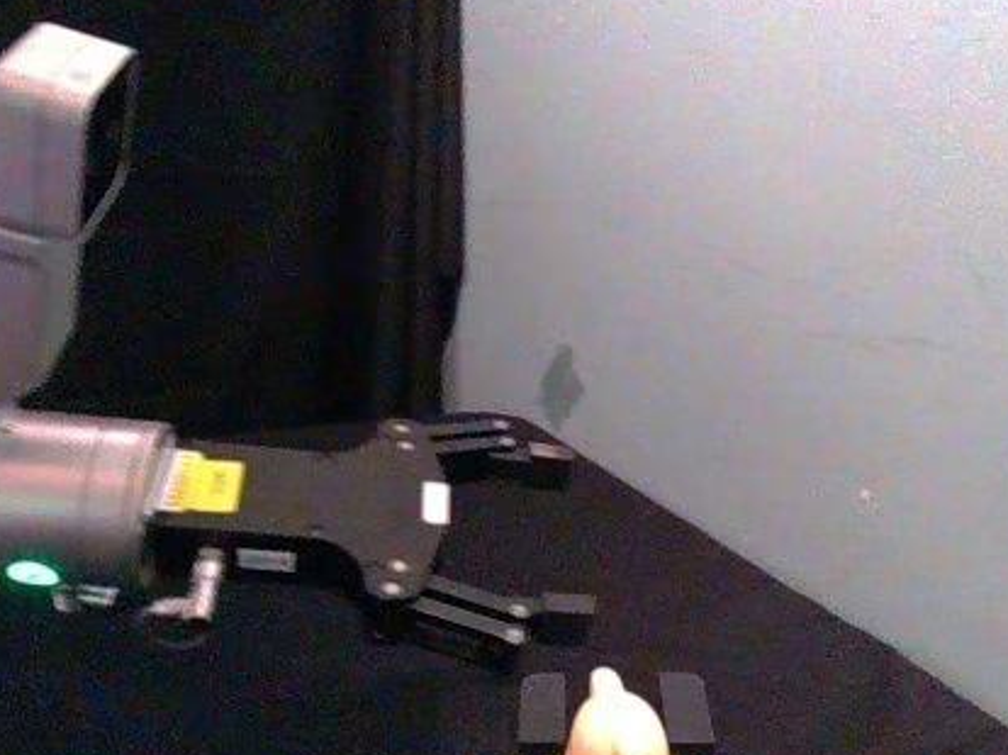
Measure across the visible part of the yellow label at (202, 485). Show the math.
Actual size ≈ 2.4 cm
Endpoints: (169, 479), (239, 493)
Size in the image = √((239 − 169)² + (493 − 479)²) = 71 px
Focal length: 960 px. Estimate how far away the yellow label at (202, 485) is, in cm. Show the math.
Distance from the camera = focal length × actual size / size in the image = 960 × 2.4 / 71 = 32.5 cm
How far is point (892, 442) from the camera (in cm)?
52.1
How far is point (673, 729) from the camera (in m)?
0.144
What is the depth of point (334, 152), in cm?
93.1
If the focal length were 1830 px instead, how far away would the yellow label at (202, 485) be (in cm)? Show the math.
Distance from the camera = focal length × actual size / size in the image = 1830 × 2.4 / 71 = 61.9 cm
